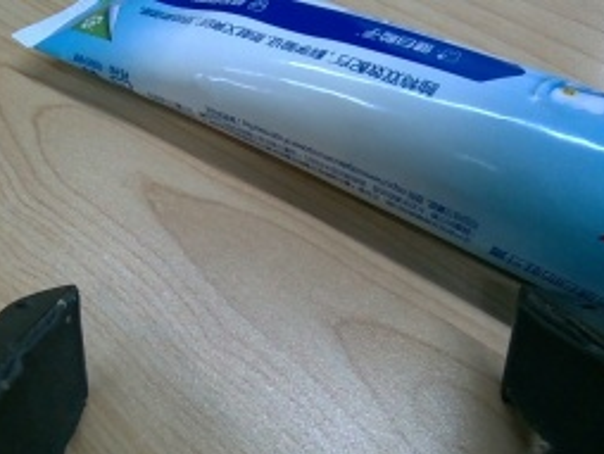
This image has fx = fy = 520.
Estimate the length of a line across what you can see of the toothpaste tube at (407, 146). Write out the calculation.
Actual span ≈ 3.6 cm
Endpoints: (382, 208), (451, 43)
Span in pixels = sqrt((451 - 382)^2 + (208 - 43)^2) = 179 px
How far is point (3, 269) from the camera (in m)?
0.117
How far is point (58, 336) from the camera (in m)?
0.078
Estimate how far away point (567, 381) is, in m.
0.072
